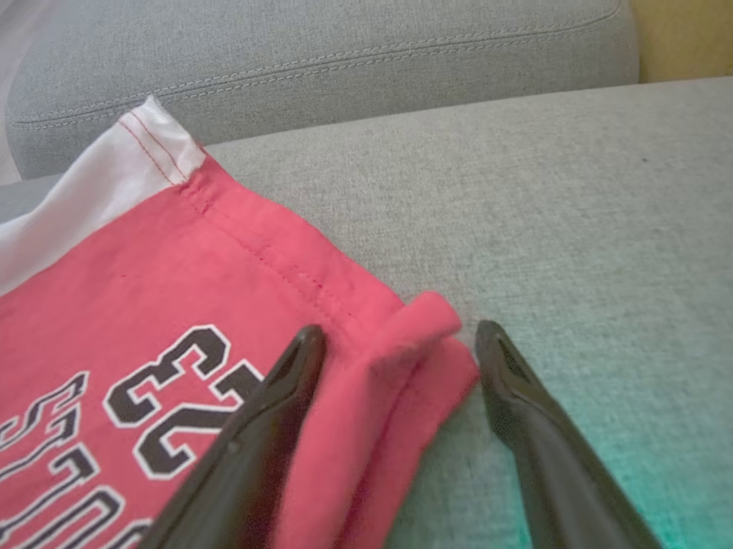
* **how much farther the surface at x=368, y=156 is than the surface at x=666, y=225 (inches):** 1.7
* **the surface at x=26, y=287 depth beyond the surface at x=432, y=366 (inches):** 1.6
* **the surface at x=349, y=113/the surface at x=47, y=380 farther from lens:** surface at x=349, y=113
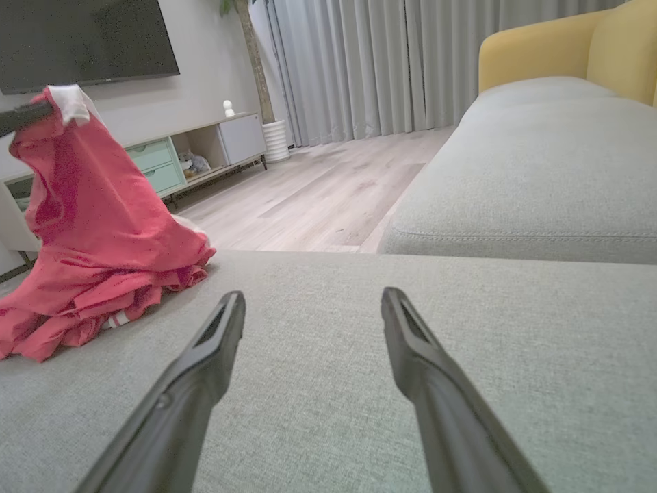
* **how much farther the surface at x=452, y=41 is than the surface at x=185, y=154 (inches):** 19.1
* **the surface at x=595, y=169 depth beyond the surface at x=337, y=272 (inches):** 6.6
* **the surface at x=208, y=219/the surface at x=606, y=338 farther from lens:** surface at x=208, y=219
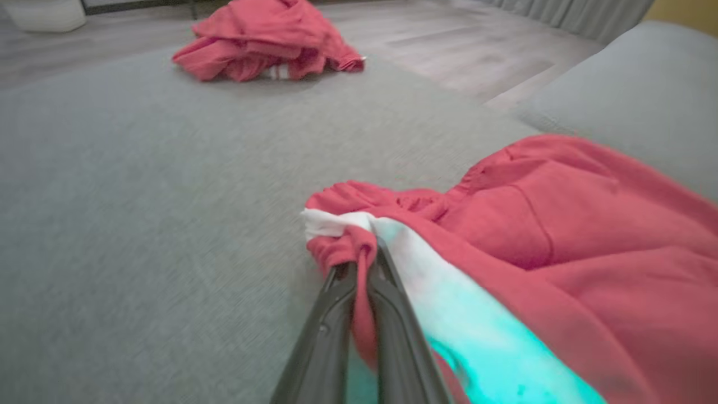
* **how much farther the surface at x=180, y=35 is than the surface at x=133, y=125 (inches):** 45.2
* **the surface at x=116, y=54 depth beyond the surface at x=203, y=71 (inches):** 35.8
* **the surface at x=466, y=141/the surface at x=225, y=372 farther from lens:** surface at x=466, y=141
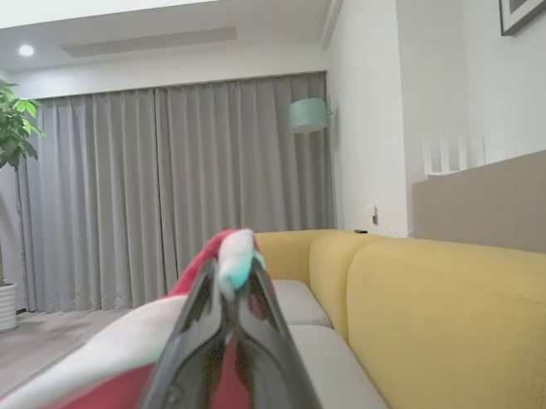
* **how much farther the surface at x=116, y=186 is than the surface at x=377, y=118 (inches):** 59.9
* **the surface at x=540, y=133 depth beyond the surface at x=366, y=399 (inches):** 19.6
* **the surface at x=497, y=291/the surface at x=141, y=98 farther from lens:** surface at x=141, y=98
